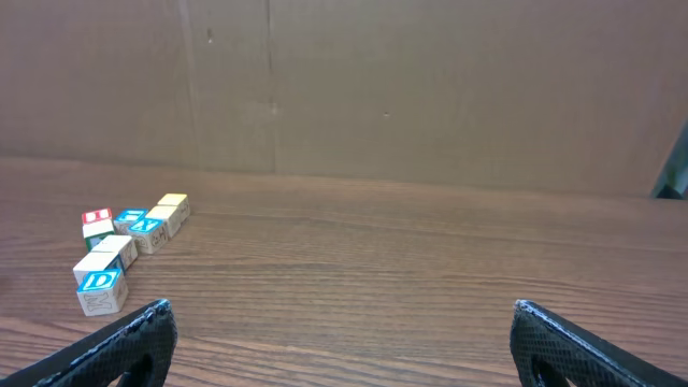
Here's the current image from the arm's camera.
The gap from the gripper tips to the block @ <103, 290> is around thirty-two centimetres.
